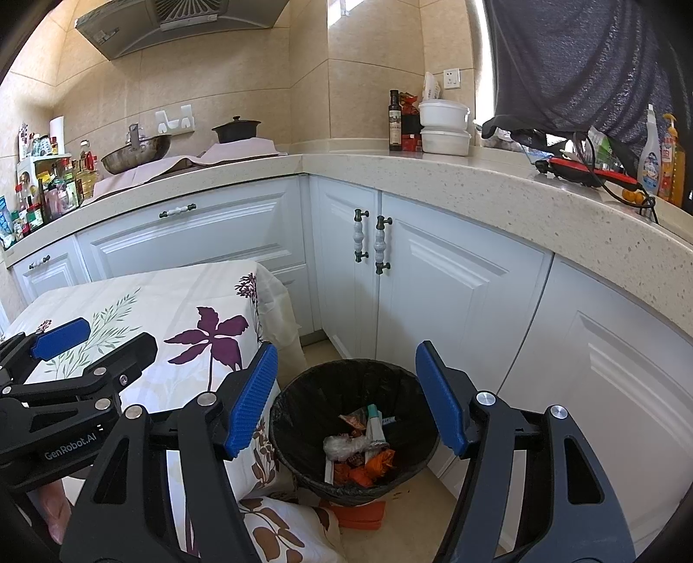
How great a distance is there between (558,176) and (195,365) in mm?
738

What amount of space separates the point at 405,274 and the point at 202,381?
38.2 cm

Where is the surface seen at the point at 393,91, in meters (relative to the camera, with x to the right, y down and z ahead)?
(0.163, -0.661, 0.761)

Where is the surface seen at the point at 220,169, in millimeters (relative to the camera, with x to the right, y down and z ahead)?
(-363, -314, 654)

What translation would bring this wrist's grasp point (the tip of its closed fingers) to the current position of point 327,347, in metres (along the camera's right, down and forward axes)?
(-0.087, 0.251, 0.964)

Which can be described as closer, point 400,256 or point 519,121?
point 400,256

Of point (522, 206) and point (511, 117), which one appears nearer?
point (522, 206)

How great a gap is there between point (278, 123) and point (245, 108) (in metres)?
0.19

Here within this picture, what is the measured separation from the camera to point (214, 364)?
249 mm

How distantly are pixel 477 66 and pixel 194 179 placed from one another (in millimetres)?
1041

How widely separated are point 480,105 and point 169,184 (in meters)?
1.07

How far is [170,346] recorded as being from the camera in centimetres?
27.0

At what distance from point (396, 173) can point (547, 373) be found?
0.36 meters

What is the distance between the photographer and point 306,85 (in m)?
0.90

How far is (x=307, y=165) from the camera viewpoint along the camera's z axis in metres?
0.73

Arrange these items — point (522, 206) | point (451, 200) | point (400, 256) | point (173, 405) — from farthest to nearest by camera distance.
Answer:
point (400, 256) → point (451, 200) → point (522, 206) → point (173, 405)

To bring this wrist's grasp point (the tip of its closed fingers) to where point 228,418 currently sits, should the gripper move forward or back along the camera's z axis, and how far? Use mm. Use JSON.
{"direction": "back", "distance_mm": 60}

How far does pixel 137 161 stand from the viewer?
65.8cm

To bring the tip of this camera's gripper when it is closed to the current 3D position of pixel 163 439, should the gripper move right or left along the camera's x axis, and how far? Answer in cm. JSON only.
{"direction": "left", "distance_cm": 6.0}

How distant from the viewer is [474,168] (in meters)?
0.26

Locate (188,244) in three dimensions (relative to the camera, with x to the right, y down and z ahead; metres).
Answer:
(-0.486, -0.106, 0.708)

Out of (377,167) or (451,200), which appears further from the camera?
(377,167)

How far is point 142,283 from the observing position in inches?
16.39

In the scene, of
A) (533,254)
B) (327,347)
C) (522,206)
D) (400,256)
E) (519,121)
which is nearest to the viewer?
(522,206)

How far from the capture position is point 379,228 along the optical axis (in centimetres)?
48.0

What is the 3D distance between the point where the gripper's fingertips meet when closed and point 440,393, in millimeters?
54

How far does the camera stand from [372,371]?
489mm
